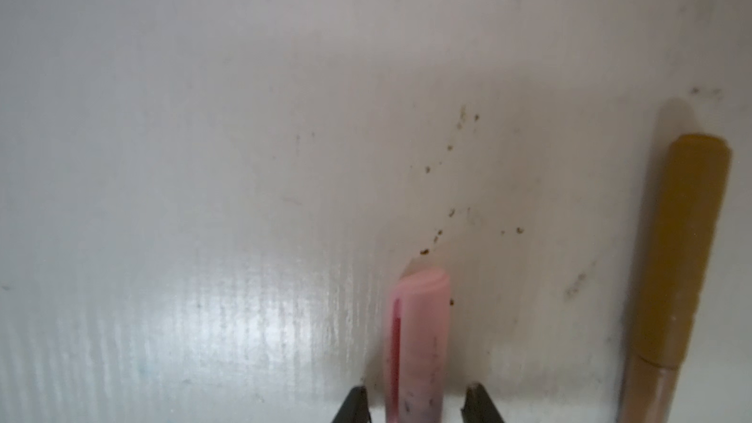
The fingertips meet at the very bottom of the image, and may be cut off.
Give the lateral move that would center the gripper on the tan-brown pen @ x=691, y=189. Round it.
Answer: Right by 0.07 m
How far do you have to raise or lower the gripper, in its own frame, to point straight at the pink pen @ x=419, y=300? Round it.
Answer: Up by 0.03 m
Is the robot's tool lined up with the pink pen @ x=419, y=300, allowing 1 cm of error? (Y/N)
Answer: N
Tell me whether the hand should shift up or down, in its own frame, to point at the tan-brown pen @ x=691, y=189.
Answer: Up
